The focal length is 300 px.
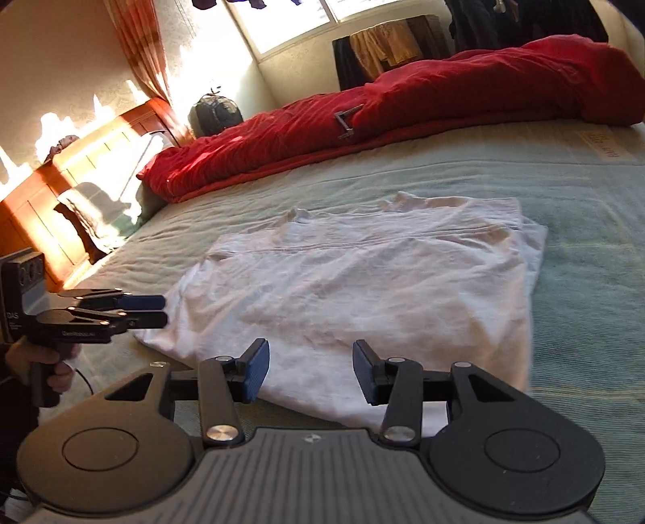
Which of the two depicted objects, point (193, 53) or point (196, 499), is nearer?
point (196, 499)

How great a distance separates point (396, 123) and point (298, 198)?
279 mm

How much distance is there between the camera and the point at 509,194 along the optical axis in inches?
11.38

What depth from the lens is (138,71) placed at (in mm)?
1242

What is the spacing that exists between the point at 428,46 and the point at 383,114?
114.8cm

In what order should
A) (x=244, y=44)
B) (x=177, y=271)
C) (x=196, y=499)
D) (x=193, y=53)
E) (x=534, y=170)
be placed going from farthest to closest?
(x=244, y=44) > (x=193, y=53) > (x=177, y=271) > (x=534, y=170) > (x=196, y=499)

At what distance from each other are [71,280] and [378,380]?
143.6cm

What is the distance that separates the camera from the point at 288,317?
278 millimetres

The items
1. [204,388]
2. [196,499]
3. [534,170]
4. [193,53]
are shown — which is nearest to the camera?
[196,499]

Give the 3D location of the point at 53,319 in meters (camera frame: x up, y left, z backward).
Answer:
(-0.047, 0.292, -0.245)

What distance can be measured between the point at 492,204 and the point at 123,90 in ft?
6.130

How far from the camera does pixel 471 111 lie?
1.576 feet

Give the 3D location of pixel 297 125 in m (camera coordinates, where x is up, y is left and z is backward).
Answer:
(0.403, 0.037, -0.731)

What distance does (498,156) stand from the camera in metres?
0.365

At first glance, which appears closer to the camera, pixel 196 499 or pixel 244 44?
pixel 196 499

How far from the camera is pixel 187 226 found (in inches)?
29.24

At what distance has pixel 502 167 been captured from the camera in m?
0.340

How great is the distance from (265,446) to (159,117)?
1.870 metres

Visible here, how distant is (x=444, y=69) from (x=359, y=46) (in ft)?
3.837

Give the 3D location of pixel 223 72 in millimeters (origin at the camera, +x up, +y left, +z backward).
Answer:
(1596, 683, -1877)

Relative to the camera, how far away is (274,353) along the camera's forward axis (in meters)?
0.253

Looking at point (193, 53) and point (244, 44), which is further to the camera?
point (244, 44)

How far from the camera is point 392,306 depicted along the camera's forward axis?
0.762 ft
